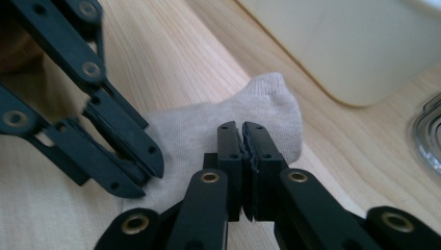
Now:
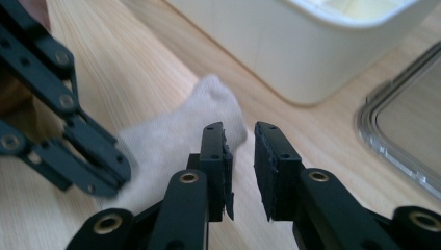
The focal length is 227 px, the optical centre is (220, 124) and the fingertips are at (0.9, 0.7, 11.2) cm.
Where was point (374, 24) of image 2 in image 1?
out of view
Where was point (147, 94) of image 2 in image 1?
[175, 70]
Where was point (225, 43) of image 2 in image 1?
[268, 22]
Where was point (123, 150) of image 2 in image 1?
[154, 137]
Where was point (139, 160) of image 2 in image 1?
[174, 153]
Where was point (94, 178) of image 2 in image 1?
[118, 173]
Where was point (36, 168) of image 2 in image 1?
[47, 153]
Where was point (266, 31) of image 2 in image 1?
[330, 15]
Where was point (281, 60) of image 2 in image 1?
[340, 52]
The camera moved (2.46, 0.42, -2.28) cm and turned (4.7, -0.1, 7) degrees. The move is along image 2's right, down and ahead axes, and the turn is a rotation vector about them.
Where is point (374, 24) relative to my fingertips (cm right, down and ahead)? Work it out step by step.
Match in image 1: out of view, so can't triangulate
Depth ≈ 11.9 cm
Right of the camera = (x - centre x) × depth / focal length = (374 - 220) × 11.9 / 227 = 8.1 cm
Down from the camera = (y - centre y) × depth / focal length = (24 - 124) × 11.9 / 227 = -5.2 cm
From the fingertips = (right, down, depth) - fingertips = (8.1, -5.2, 11.9) - (0.9, 0.7, 11.2) = (7.2, -5.9, 0.7) cm
Between the fingers? no
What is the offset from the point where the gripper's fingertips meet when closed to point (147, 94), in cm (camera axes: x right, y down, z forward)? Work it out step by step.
Match in image 1: (175, 70)
Lens distortion: small
With the camera's turn undone = (175, 70) rotated by (-4.7, 0.1, -7) degrees = (171, 95)
Disparity in x = 171 - 147 = 24 px
Pixels from centre = 171 - 220 = -49 px
Depth = (focal length × move right - pixels from centre × move ahead) / disparity = (227 × 2.46 - (-49) × (-2.28)) / 24 = (558.42 - 111.72) / 24 = 446.7 / 24 = 18.6 cm
Right of the camera = (x - centre x) × depth / focal length = (147 - 220) × 18.6 / 227 = -6.0 cm
Down from the camera = (y - centre y) × depth / focal length = (94 - 124) × 18.6 / 227 = -2.5 cm
From the fingertips = (right, down, depth) - fingertips = (-6.0, -2.5, 18.6) - (0.9, 0.7, 11.2) = (-6.9, -3.2, 7.4) cm
Between the fingers? no
